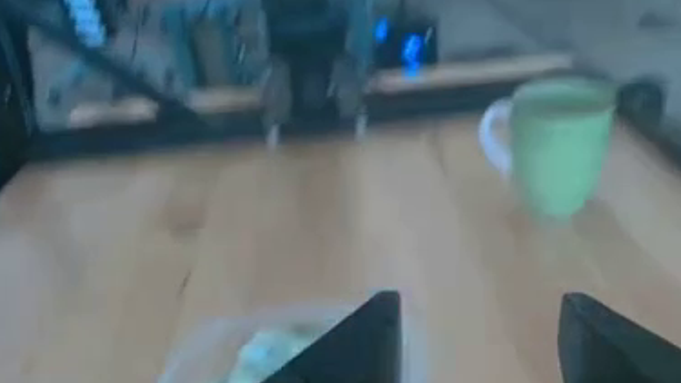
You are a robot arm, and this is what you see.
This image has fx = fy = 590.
how much further forward from the gripper tips to the green mug
Give it in centimeters. Answer in JSON. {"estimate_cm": 39.6}
Is the green mug left or right of the gripper, and by how much in centimeters? Answer in JSON. Count right as positive. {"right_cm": 9.8}
